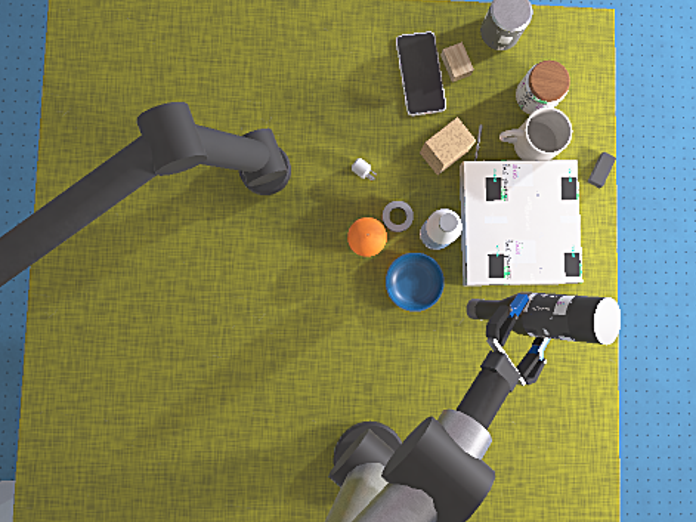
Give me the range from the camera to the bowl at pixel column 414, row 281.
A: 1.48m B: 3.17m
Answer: A: 1.48m
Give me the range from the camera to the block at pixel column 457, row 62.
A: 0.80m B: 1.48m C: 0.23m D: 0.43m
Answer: B: 1.48m
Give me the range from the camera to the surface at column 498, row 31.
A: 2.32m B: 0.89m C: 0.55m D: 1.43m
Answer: D: 1.43m
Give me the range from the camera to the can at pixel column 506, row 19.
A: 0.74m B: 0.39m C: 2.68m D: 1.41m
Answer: D: 1.41m
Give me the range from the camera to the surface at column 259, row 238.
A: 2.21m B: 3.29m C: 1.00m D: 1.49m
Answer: D: 1.49m
